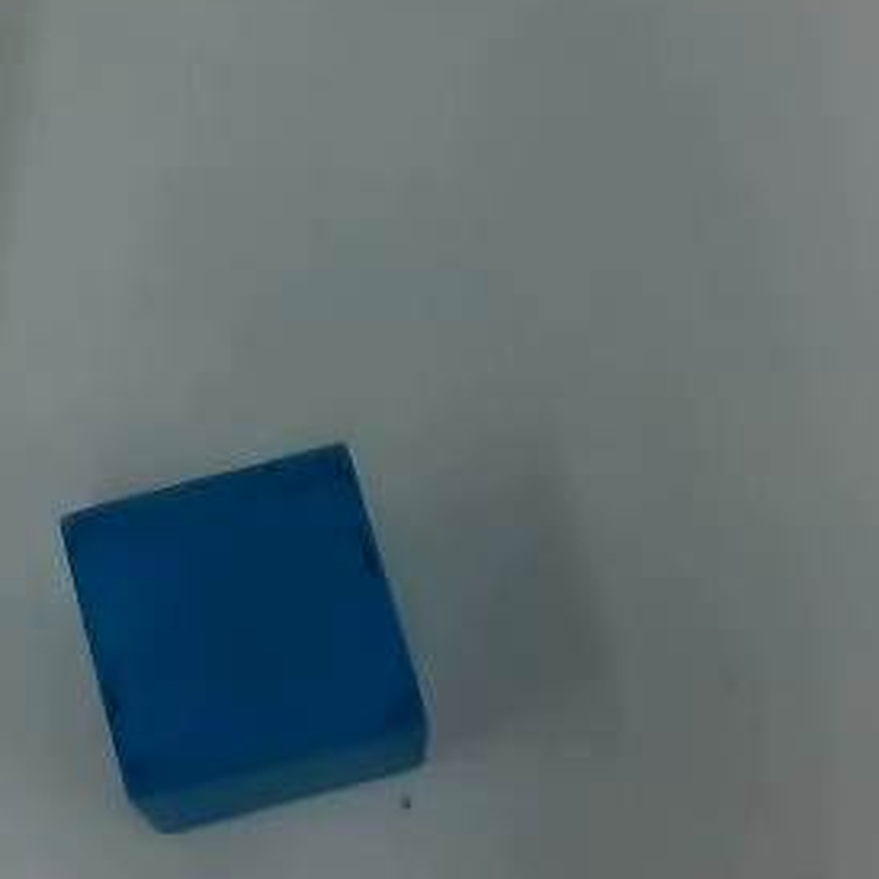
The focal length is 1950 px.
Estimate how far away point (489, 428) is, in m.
0.365
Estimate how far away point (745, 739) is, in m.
0.347
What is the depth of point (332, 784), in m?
0.339
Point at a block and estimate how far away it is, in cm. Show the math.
Position in the image: (235, 630)
Endpoints: (97, 678), (396, 602)
Apparent size = sqrt((396 - 97)**2 + (678 - 602)**2) = 309 px
Physical size ~ 4.9 cm
Distance from the camera = focal length * physical size / apparent size = 1950 * 4.9 / 309 = 30.9 cm
